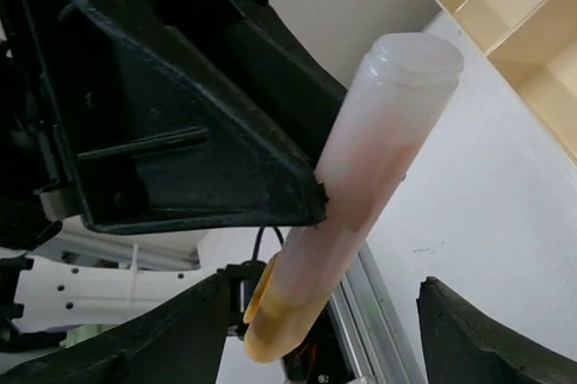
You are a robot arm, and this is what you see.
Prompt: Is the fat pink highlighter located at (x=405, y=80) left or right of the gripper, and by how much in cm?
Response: right: 1.8

